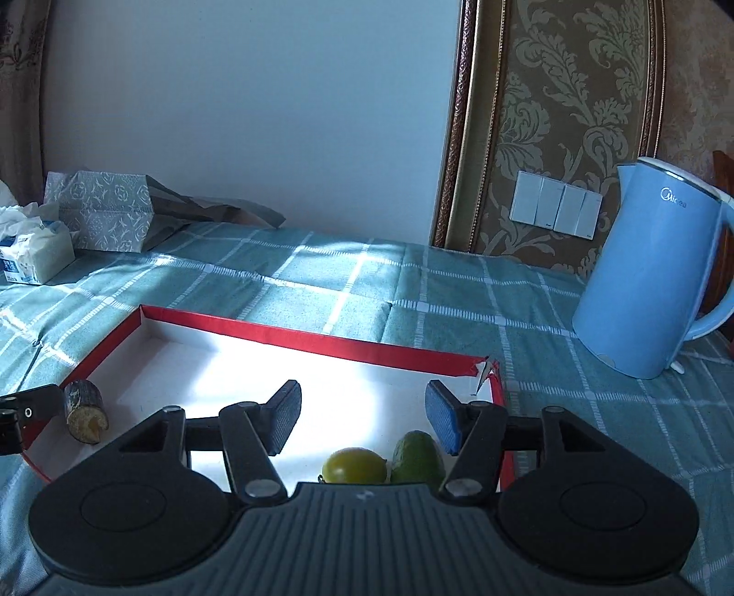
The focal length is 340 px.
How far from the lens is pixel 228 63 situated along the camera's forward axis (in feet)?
1.778

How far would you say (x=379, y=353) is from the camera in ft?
0.869

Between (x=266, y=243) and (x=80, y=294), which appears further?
(x=266, y=243)

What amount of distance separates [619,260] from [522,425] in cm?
33.4

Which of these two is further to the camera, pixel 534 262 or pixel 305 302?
pixel 534 262

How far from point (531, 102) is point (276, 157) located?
48.9cm

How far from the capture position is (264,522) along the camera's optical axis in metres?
0.046

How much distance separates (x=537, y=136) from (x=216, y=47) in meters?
0.660

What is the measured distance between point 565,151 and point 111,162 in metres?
1.063

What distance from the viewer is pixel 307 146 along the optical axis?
23.99 inches

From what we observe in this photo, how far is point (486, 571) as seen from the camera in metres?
0.036

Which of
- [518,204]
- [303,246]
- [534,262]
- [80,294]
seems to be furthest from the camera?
[534,262]

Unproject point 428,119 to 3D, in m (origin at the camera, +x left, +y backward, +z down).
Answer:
(-0.116, -0.542, -0.331)

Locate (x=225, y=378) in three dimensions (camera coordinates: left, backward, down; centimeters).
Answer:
(11.0, -25.3, 5.8)

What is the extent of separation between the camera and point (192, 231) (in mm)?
513

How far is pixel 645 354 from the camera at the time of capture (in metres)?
0.284

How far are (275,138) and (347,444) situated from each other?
60.3 cm

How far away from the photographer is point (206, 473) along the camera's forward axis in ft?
0.574

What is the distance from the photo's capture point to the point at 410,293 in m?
0.402

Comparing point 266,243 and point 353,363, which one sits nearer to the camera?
point 353,363

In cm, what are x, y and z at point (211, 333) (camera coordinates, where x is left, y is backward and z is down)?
(13.2, -27.6, 2.5)

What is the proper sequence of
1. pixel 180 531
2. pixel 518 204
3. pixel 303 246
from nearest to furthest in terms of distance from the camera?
pixel 180 531
pixel 303 246
pixel 518 204

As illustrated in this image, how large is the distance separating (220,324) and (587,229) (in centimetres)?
60.6
